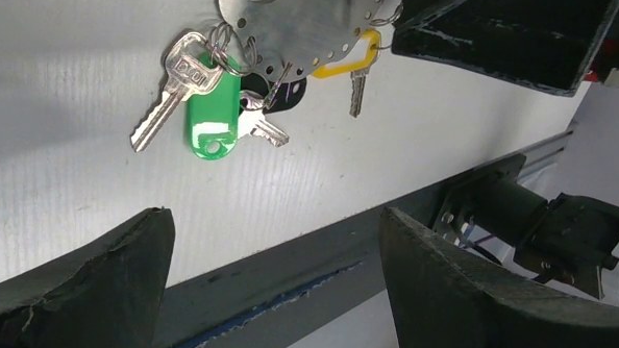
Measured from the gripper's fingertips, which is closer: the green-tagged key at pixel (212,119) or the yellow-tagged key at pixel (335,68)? the green-tagged key
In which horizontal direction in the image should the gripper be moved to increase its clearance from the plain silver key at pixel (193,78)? right
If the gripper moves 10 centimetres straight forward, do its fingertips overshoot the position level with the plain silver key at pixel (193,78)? yes
